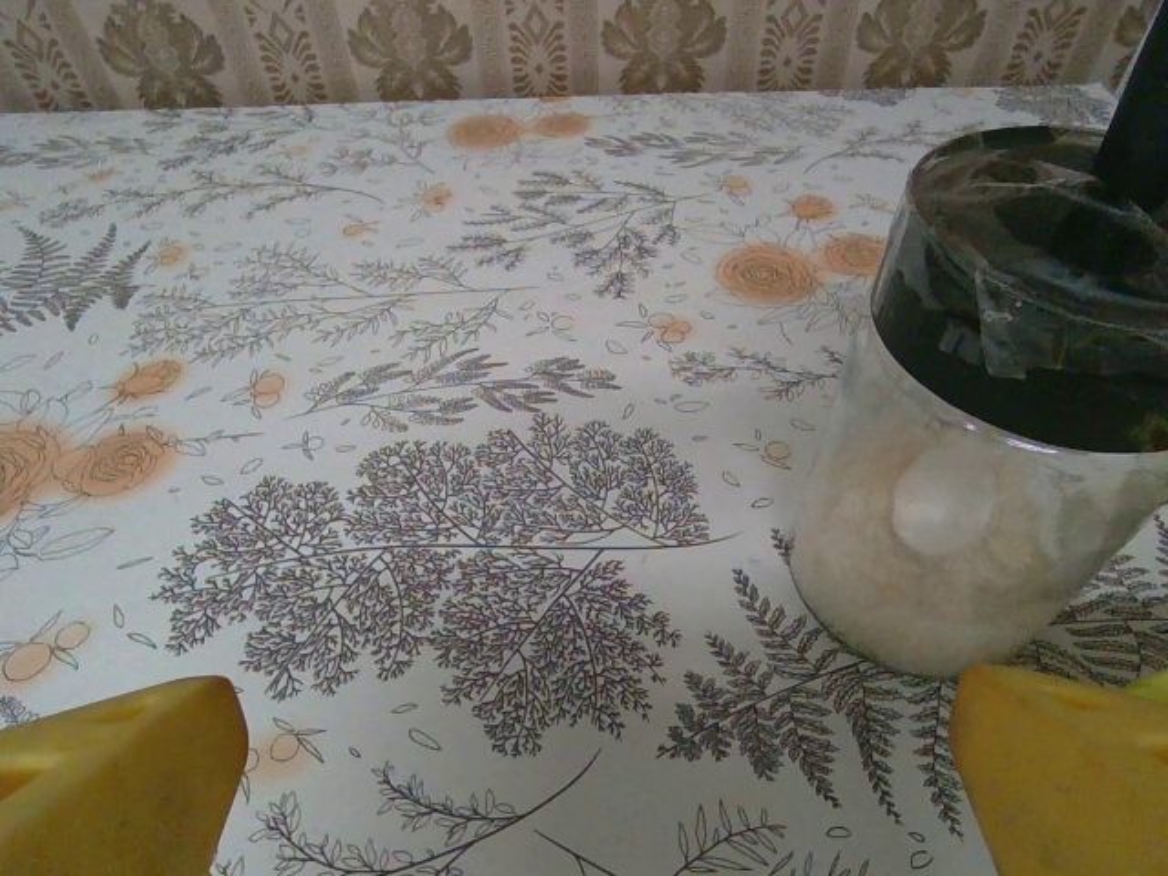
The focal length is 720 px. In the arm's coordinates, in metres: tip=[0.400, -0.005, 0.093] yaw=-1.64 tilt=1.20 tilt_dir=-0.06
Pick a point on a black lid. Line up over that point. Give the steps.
Black lid: pixel (995, 404)
Where the gripper would land: (607, 861)
Error right in the picture ≈ 0.064 m
Error up in the picture ≈ 0.043 m
Picture right, in the arm's axes = (cos(yaw), sin(yaw)) = (cos(-1.64), sin(-1.64)) = (-0.069, -0.998)
Picture up, in the arm's axes = (-sin(yaw), cos(yaw)) = (0.998, -0.069)
Move = error right * picture right + error up * picture up = 0.064 * (-0.069, -0.998) + 0.043 * (0.998, -0.069) = (0.038, -0.067) m
New position = tip + move = (0.400, -0.005) + (0.038, -0.067) = (0.438, -0.072) m
Distance to move = sqrt(0.038^2 + (-0.067)^2) = 0.077 m
Lined up before moving (within 0.02 m)? 0.077 >= 0.02, so no
